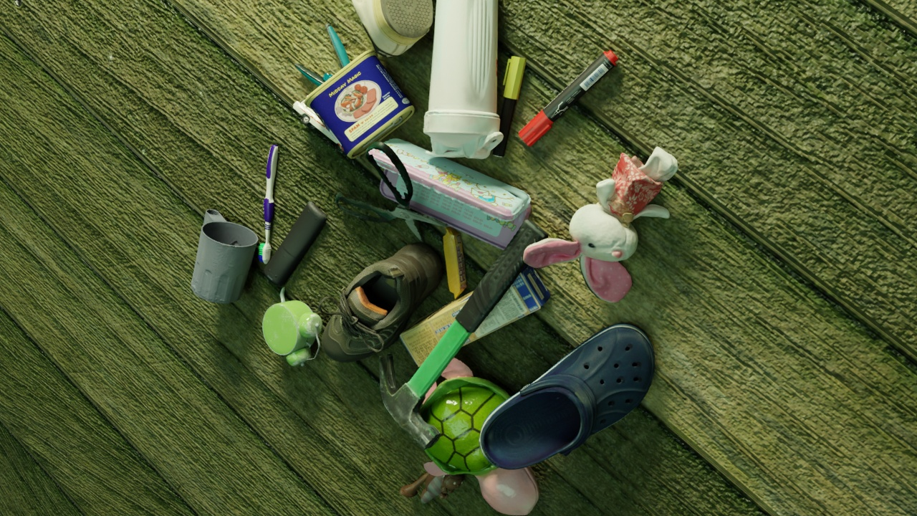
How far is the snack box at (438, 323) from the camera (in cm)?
88.4
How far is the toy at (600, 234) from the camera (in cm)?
77.0
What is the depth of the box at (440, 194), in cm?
84.5
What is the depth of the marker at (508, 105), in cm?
82.8
